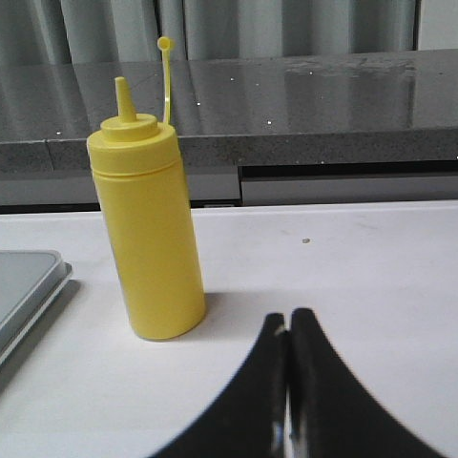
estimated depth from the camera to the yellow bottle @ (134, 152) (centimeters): 29.9
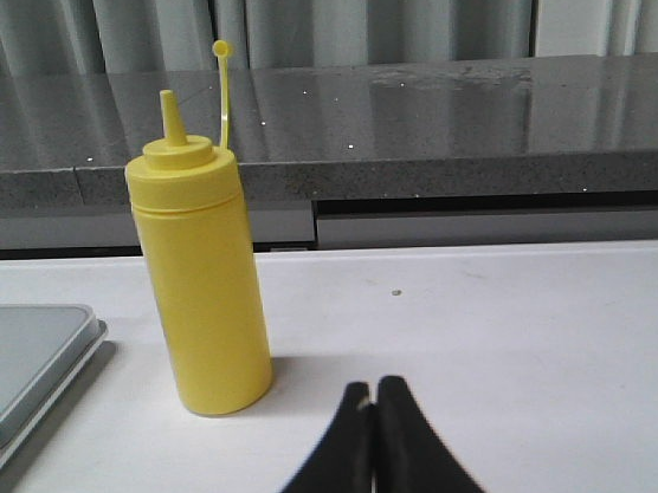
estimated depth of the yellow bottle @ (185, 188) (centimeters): 30.1
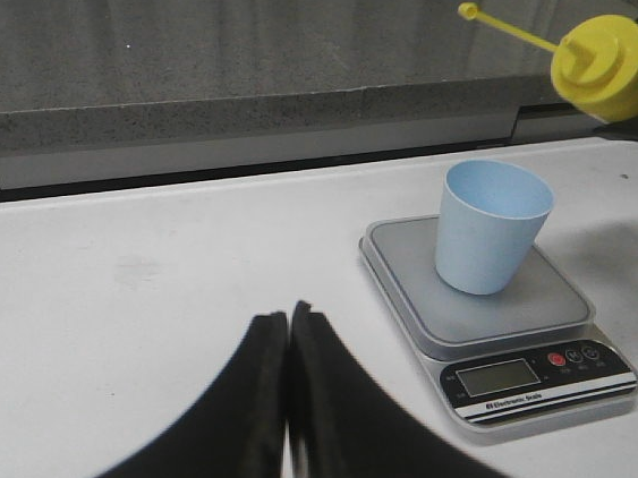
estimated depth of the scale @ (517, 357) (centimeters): 39.9
